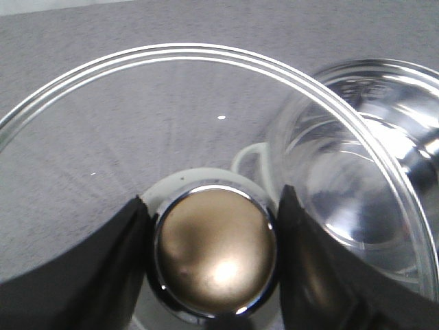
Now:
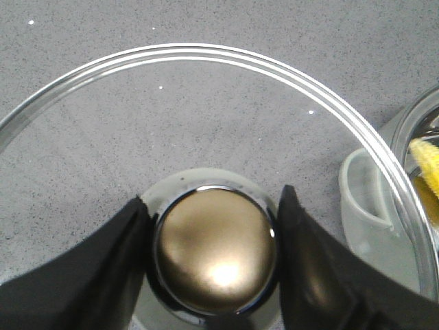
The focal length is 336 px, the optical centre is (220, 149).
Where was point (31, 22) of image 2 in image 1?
out of view
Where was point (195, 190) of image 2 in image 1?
moved
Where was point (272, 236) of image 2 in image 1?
moved
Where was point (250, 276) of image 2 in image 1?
moved
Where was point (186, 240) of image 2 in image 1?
moved
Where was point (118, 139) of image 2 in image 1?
[36, 178]
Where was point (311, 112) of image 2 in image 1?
[222, 119]
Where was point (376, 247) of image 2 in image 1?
hidden
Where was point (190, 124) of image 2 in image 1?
[108, 151]
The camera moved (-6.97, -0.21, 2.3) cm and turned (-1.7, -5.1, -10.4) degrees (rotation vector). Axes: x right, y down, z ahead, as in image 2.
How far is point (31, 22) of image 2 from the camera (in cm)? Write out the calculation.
Match in image 1: out of view, so can't triangulate
Depth ≈ 53.6 cm
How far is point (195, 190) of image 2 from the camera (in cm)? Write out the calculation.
Match in image 1: it moved, so can't triangulate
Depth ≈ 11.2 cm
